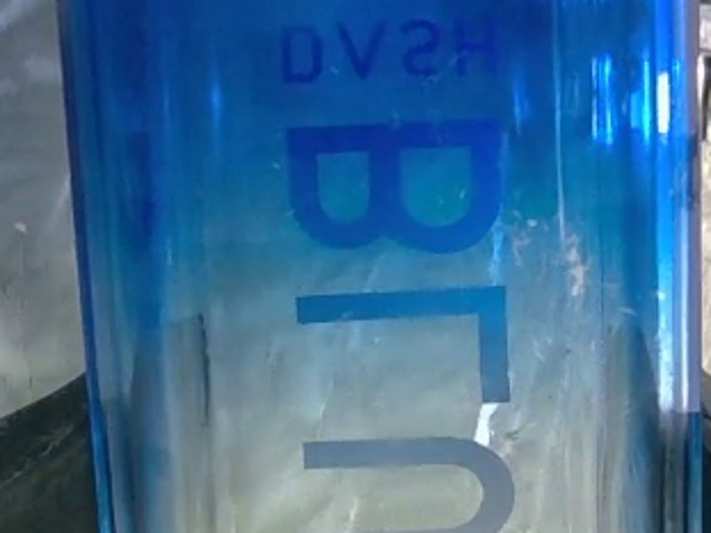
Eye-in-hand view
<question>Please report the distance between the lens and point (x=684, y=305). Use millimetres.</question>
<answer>94 mm</answer>
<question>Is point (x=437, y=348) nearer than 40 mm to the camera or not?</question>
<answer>No</answer>
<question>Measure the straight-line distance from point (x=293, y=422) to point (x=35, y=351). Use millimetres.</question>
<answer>121 mm</answer>
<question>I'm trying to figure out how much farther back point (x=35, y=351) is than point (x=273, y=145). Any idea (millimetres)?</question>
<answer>112 mm</answer>
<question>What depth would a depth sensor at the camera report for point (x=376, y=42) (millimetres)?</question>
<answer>88 mm</answer>
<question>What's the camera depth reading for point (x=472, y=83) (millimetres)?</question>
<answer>88 mm</answer>
